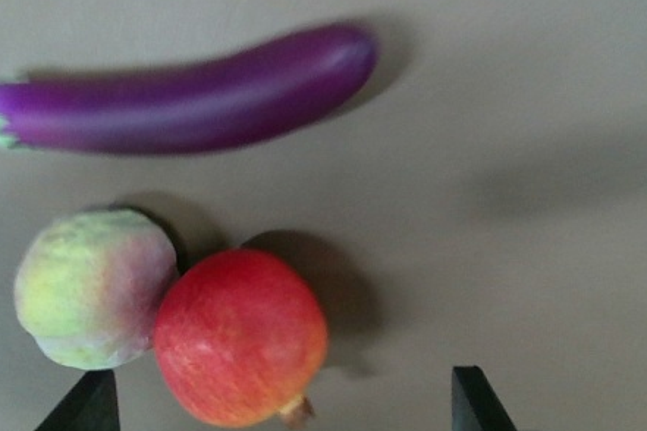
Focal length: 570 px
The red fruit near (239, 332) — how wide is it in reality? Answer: 7.5 cm
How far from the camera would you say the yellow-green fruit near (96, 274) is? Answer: I'd say 24.5 cm.
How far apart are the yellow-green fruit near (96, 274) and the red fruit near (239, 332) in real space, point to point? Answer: Approximately 6.9 cm.
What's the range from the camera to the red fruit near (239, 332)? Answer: 23.0 cm or so.
